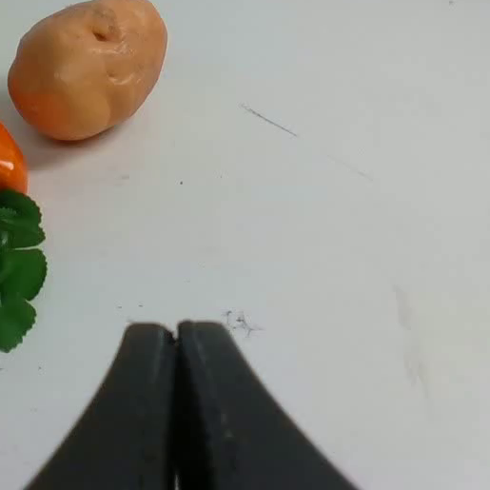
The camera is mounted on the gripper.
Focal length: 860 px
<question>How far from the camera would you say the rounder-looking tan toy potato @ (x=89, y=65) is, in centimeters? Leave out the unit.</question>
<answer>38.4</answer>
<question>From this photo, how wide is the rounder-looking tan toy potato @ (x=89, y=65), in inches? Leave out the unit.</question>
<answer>3.2</answer>
